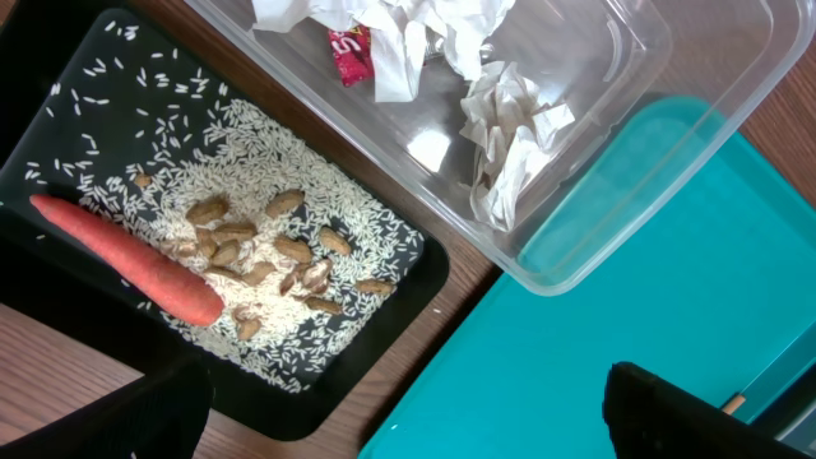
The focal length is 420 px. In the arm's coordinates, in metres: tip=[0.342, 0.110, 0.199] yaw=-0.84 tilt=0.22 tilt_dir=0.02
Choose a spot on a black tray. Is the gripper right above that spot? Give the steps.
Black tray: pixel (60, 287)
Where the gripper would land: (365, 196)
Gap right in the image ≈ -0.203 m
Gap up in the image ≈ -0.056 m
Image right, in the arm's axes = (cos(yaw), sin(yaw)) = (cos(-0.84), sin(-0.84)) = (0.667, -0.745)
Image up, in the arm's axes = (-sin(yaw), cos(yaw)) = (0.745, 0.667)
Move = gap right × image right + gap up × image up = -0.203 × (0.667, -0.745) + (-0.056) × (0.745, 0.667) = (-0.177, 0.114) m
New position = tip + move = (0.342, 0.110) + (-0.177, 0.114) = (0.165, 0.224) m
Length of the move = √((-0.177)² + 0.114²) = 0.211 m
Lined up (within 0.02 m)? 0.211 ≥ 0.02, so no
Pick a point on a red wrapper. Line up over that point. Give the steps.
Red wrapper: pixel (349, 42)
Where the gripper would land: (365, 196)
Gap right in the image ≈ -0.009 m
Gap up in the image ≈ 0.094 m
Image right, in the arm's axes = (cos(yaw), sin(yaw)) = (cos(-0.84), sin(-0.84)) = (0.667, -0.745)
Image up, in the arm's axes = (-sin(yaw), cos(yaw)) = (0.745, 0.667)
Move = gap right × image right + gap up × image up = -0.009 × (0.667, -0.745) + 0.094 × (0.745, 0.667) = (0.064, 0.069) m
New position = tip + move = (0.342, 0.110) + (0.064, 0.069) = (0.406, 0.179) m
Length of the move = √(0.064² + 0.069²) = 0.094 m
Already lined up (within 0.02 m)? 0.094 ≥ 0.02, so no
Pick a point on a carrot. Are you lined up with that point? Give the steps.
Carrot: pixel (174, 287)
Where the gripper would land: (365, 196)
Gap right in the image ≈ -0.127 m
Gap up in the image ≈ -0.054 m
Image right, in the arm's axes = (cos(yaw), sin(yaw)) = (cos(-0.84), sin(-0.84)) = (0.667, -0.745)
Image up, in the arm's axes = (-sin(yaw), cos(yaw)) = (0.745, 0.667)
Move = gap right × image right + gap up × image up = -0.127 × (0.667, -0.745) + (-0.054) × (0.745, 0.667) = (-0.125, 0.059) m
New position = tip + move = (0.342, 0.110) + (-0.125, 0.059) = (0.217, 0.169) m
Length of the move = √((-0.125)² + 0.059²) = 0.138 m
Lined up (within 0.02 m)? 0.138 ≥ 0.02, so no
